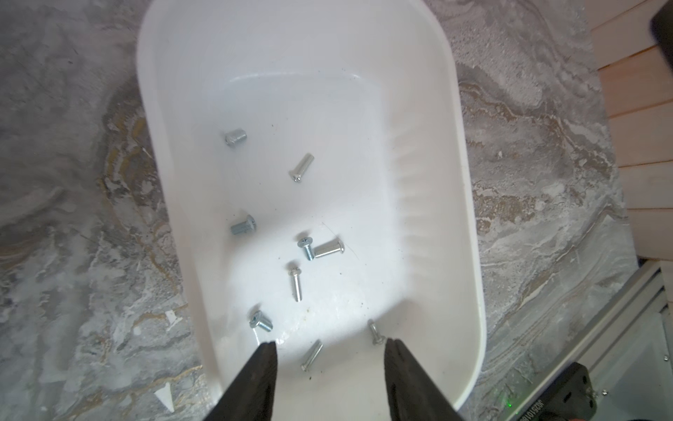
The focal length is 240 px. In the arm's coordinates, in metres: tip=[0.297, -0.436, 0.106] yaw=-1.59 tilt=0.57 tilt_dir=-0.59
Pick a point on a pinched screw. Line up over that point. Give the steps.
Pinched screw: at (305, 243)
Where the gripper would land: (293, 287)
Error right in the image ≈ 0.009 m
Error up in the image ≈ 0.030 m
Image right, in the arm's axes = (cos(yaw), sin(yaw)) = (cos(-1.59), sin(-1.59)) = (-0.019, -1.000)
Image up, in the arm's axes = (-sin(yaw), cos(yaw)) = (1.000, -0.019)
Move = error right × image right + error up × image up = 0.009 × (-0.019, -1.000) + 0.030 × (1.000, -0.019) = (0.030, -0.010) m
New position = tip + move = (0.297, -0.436) + (0.030, -0.010) = (0.327, -0.446) m
Length of the move = √(0.030² + (-0.010)²) = 0.032 m
Lined up before the move (within 0.02 m)? 0.032 ≥ 0.02, so no
